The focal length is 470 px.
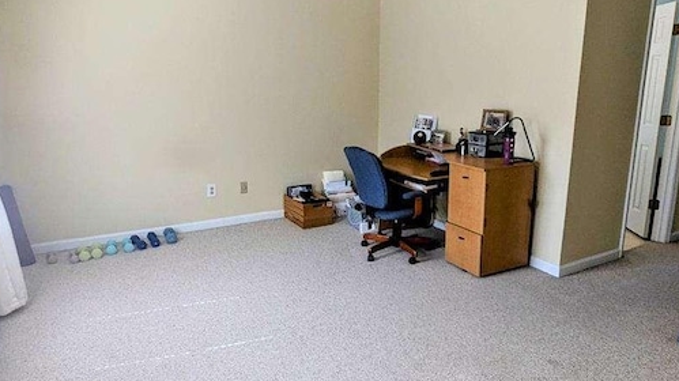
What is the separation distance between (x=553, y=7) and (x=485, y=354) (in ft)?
7.34

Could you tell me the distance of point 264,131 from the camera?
4388 millimetres

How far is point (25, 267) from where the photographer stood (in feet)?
11.3

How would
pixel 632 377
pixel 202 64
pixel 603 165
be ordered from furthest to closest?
pixel 202 64 > pixel 603 165 > pixel 632 377

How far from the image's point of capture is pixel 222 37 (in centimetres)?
401

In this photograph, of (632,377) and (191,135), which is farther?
(191,135)

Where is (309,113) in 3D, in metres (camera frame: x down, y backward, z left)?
(-0.75, -4.57, 0.29)

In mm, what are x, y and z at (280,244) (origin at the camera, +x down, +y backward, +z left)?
(446, -3964, 487)

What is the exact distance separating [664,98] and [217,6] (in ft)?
12.3

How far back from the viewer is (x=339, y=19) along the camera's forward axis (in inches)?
178

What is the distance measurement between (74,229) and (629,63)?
4.28 meters

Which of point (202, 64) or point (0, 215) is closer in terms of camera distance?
point (0, 215)

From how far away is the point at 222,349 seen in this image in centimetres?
245

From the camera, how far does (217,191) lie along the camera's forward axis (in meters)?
4.31

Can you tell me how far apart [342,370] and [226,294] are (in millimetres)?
1098

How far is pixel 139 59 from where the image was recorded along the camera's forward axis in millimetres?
3749

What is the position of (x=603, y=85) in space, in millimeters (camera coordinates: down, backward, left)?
(-696, -3086, -1740)

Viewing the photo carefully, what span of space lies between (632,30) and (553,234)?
4.78 ft

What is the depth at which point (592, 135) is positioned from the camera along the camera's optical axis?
124 inches

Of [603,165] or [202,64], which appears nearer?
[603,165]

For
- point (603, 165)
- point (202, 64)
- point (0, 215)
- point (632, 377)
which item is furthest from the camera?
point (202, 64)

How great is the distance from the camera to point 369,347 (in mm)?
2453

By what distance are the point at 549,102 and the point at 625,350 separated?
1597mm
